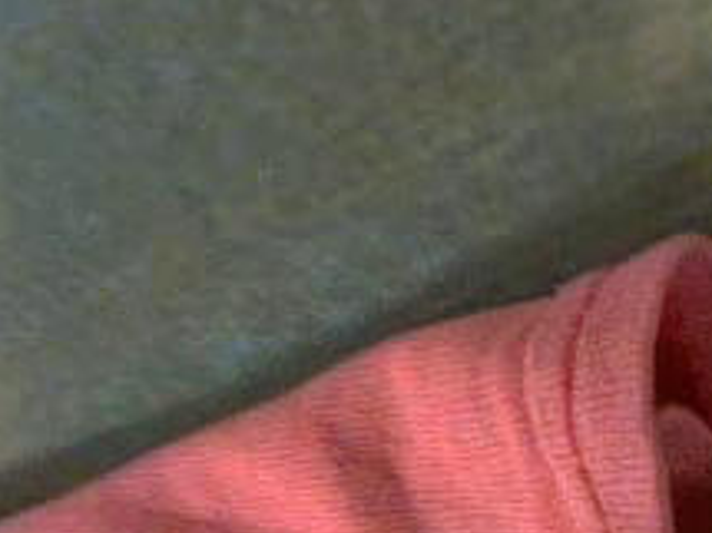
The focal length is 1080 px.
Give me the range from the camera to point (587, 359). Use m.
0.094 m
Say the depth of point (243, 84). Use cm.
13.2 cm
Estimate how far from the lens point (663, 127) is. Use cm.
10.0 cm
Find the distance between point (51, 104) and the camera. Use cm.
15.2 cm
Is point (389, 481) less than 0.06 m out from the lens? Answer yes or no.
no
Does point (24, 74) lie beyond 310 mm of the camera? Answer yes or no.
no
